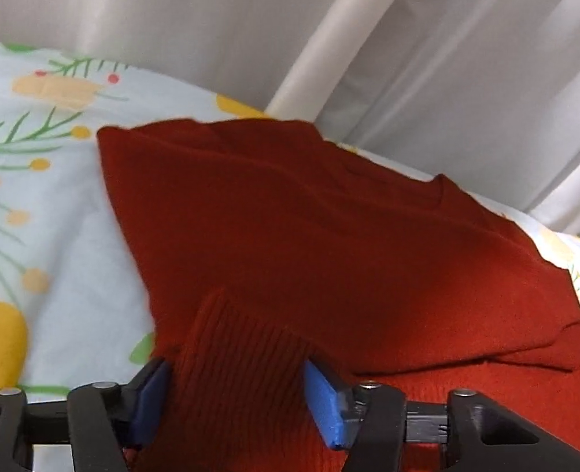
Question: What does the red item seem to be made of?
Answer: It seems to be made of soft knitted fabric.

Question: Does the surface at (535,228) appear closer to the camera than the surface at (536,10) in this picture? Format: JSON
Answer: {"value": false}

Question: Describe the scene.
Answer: A dark red knitted garment lies folded on a white cloth printed with yellow, green and red plant shapes. Black gripper parts with blue pads reach in from the bottom edge. Pale grey fabric hangs in folds behind it all.

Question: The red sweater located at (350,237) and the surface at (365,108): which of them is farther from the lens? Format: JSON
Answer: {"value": "surface at (365,108)"}

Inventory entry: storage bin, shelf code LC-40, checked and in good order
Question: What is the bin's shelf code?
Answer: The bin's shelf code is LC-40.

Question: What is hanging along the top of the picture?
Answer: A pale grey curtain-like fabric

